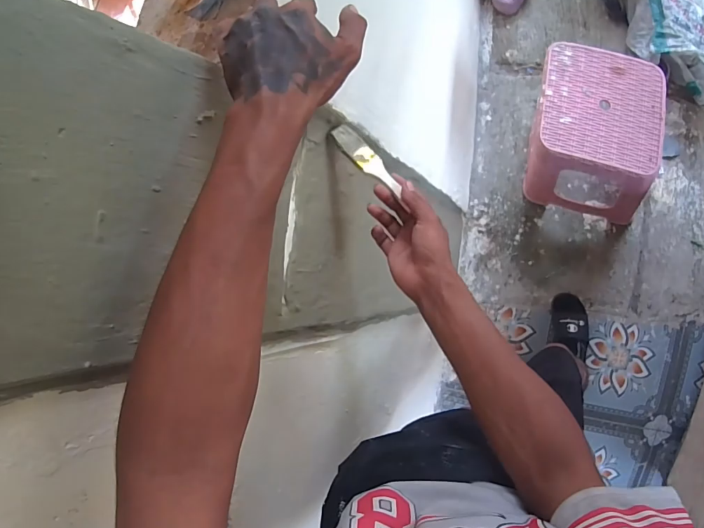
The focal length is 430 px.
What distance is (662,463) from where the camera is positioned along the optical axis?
1.012 m

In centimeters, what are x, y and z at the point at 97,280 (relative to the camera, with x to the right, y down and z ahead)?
(-17.9, 0.7, 26.8)

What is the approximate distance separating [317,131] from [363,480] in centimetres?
40.3

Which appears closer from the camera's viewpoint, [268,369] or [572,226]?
[268,369]

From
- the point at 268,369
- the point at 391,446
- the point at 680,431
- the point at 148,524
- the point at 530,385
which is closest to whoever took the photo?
the point at 148,524

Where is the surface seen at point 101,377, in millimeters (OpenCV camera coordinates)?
(-192, 81, 281)

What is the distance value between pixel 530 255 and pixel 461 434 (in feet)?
3.030

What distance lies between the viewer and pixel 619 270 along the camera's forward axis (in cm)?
112.2

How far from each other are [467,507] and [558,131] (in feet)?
2.469

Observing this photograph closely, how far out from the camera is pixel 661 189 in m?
1.063

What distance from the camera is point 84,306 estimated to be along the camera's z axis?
25.8 centimetres

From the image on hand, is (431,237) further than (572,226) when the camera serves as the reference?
No

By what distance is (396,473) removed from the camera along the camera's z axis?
0.399 meters

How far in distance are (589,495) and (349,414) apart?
1.711 feet

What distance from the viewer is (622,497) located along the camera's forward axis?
10.15 inches

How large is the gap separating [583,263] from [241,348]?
119.5 cm

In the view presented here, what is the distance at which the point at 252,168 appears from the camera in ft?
0.865

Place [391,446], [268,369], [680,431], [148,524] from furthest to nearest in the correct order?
[680,431] → [268,369] → [391,446] → [148,524]

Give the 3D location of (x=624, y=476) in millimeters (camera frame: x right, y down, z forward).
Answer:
(901, 660, 1077)

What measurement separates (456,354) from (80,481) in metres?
0.378

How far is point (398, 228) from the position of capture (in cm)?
54.5

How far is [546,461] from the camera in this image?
338mm
